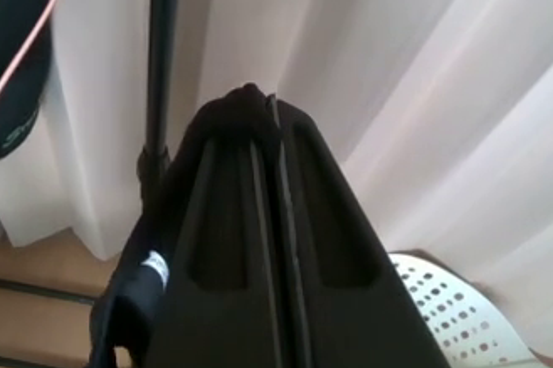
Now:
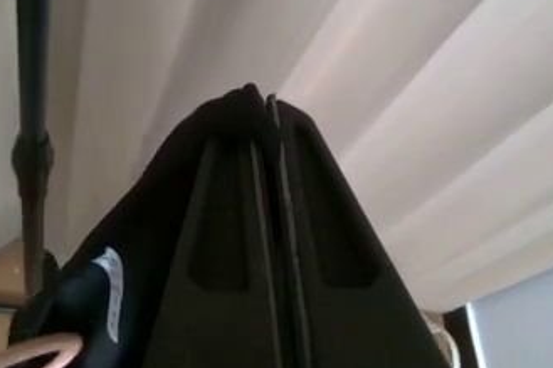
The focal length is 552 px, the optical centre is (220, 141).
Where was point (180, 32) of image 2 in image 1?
[287, 61]
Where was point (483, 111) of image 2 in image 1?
out of view
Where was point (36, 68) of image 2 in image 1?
[160, 91]
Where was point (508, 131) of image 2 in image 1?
out of view
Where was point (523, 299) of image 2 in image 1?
out of view
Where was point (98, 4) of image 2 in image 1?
[214, 37]
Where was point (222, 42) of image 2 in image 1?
[325, 71]
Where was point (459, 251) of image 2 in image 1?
out of view
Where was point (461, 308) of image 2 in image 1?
out of view
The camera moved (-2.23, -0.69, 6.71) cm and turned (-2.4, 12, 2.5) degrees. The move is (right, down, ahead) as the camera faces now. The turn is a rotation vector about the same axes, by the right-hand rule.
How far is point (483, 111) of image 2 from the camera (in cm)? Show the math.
Match in image 1: out of view, so can't triangulate
Depth ≈ 73.4 cm
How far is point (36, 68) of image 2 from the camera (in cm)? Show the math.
Match in image 1: (160, 91)
Lens distortion: small
With the camera's turn undone = (160, 91) rotated by (2.4, -12, -2.5) degrees = (35, 70)
Parallax in y = 70 - 68 = 2 px, too small to triangulate
Depth ≈ 36.9 cm
